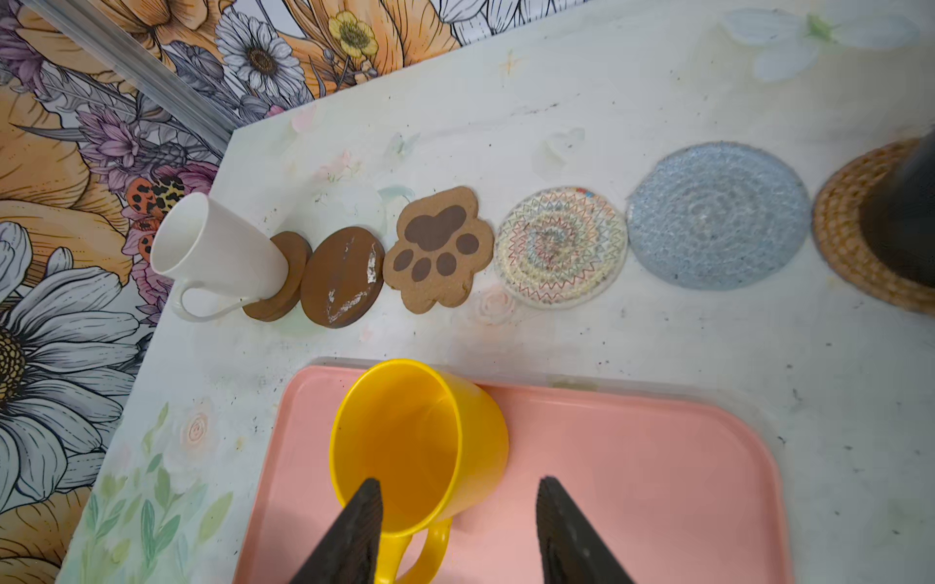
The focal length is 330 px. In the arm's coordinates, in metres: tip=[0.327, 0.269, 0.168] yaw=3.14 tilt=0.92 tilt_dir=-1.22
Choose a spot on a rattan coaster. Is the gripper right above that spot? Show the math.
Rattan coaster: pixel (829, 228)
Going straight down, the gripper lands at: (547, 465)
Offset right in the picture ≈ 0.186 m
Offset up in the picture ≈ 0.128 m
Picture right, in the arm's axes = (cos(yaw), sin(yaw)) = (cos(3.14), sin(3.14)) = (-1.000, 0.002)
Picture up, in the arm's axes = (-sin(yaw), cos(yaw)) = (-0.002, -1.000)
Move = offset right * picture right + offset up * picture up = 0.186 * (-1.000, 0.002) + 0.128 * (-0.002, -1.000) = (-0.186, -0.128) m
Goal = tip + move = (0.327, 0.269) + (-0.186, -0.128) = (0.141, 0.141) m
Distance to move = sqrt((-0.186)^2 + (-0.128)^2) = 0.226 m
Lined up (within 0.02 m)? 0.226 >= 0.02, so no
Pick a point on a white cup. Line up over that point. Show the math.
White cup: pixel (212, 252)
Going straight down, the gripper lands at: (547, 465)
Offset right in the picture ≈ -0.268 m
Offset up in the picture ≈ 0.172 m
Picture right, in the arm's axes = (cos(yaw), sin(yaw)) = (cos(3.14), sin(3.14)) = (-1.000, 0.002)
Picture up, in the arm's axes = (-sin(yaw), cos(yaw)) = (-0.002, -1.000)
Move = offset right * picture right + offset up * picture up = -0.268 * (-1.000, 0.002) + 0.172 * (-0.002, -1.000) = (0.268, -0.173) m
Goal = tip + move = (0.327, 0.269) + (0.268, -0.173) = (0.595, 0.096) m
Distance to move = sqrt(0.268^2 + (-0.173)^2) = 0.319 m
Lined up to begin with (within 0.02 m)? 0.319 >= 0.02, so no
